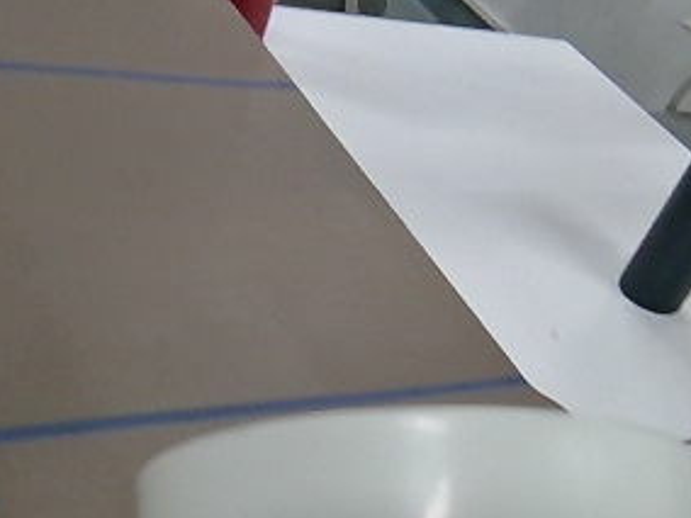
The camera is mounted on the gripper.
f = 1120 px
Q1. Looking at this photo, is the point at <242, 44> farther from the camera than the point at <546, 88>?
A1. no

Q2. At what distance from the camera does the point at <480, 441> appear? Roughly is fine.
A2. around 116 mm

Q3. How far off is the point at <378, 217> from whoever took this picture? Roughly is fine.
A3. around 905 mm

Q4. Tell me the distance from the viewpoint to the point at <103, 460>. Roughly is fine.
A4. around 597 mm

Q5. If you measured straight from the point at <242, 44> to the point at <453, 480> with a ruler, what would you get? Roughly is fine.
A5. around 1001 mm

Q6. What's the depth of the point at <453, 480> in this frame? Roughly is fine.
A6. around 113 mm

